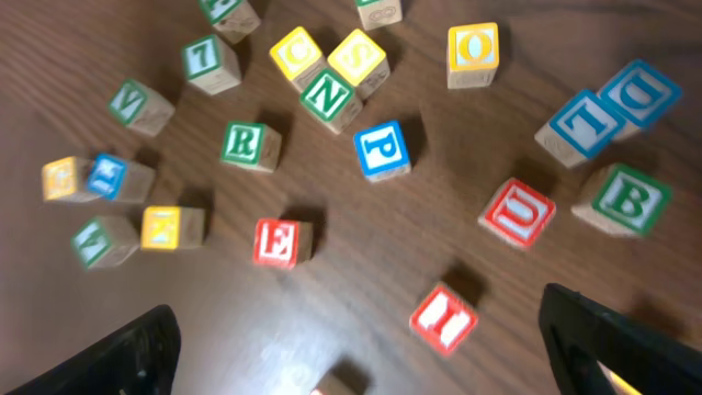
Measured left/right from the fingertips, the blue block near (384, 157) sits 0.022 m right.
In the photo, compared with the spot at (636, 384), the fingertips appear higher.
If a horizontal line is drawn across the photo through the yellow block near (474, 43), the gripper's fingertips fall below it.
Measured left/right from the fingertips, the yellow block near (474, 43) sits 0.077 m right.
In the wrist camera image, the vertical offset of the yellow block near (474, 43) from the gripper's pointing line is 0.066 m up.
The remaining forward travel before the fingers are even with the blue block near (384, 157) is 0.144 m.
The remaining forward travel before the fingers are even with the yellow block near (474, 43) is 0.168 m.
